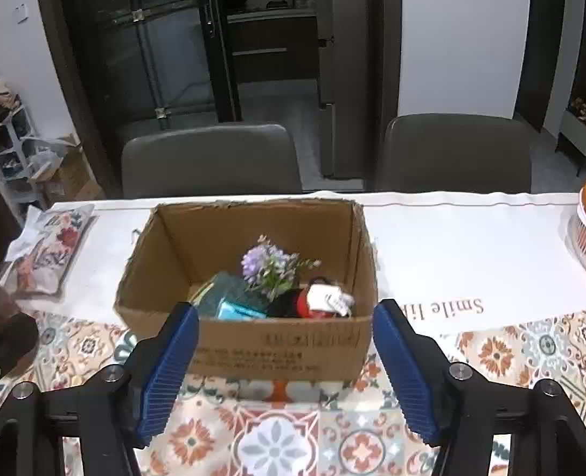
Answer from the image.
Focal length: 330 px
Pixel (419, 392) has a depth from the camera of 78 millimeters.
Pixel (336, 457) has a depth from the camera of 292 millimeters.
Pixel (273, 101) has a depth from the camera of 2867 millimeters.
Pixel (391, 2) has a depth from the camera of 968 millimeters.
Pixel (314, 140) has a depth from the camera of 2287 millimeters.
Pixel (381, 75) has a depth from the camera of 1205 millimeters.
